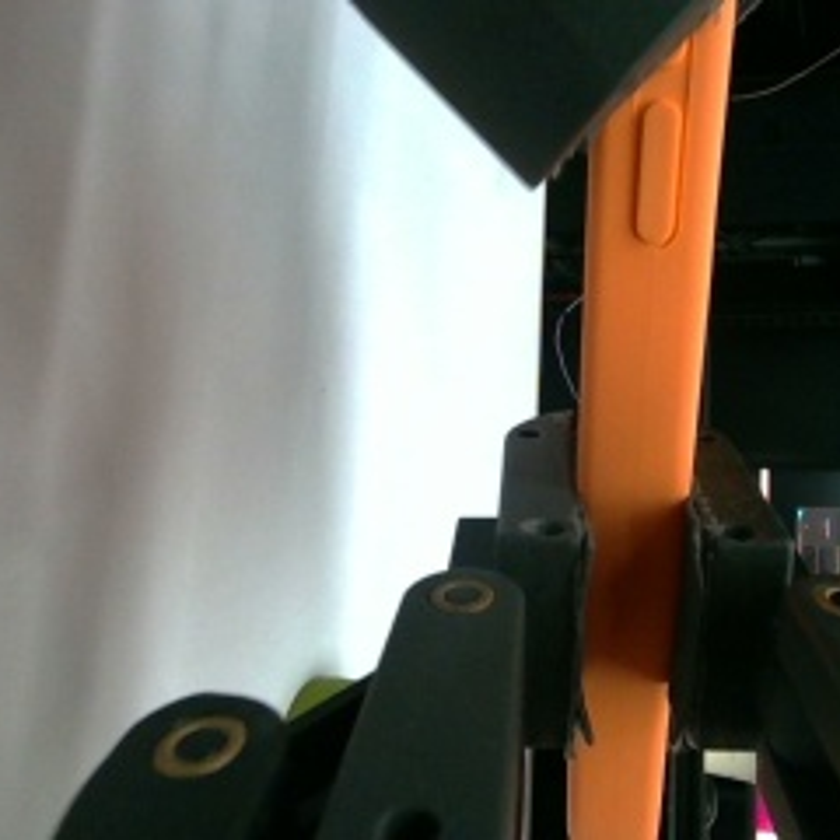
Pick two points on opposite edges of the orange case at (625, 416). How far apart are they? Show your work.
True size ≈ 1.2 cm
Edge pixels: (580, 413), (695, 423)
Size in pixels = sqrt((695 - 580)^2 + (423 - 413)^2) = 115 px
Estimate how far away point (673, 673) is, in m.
0.08
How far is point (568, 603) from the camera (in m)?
0.07
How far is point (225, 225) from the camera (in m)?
0.16
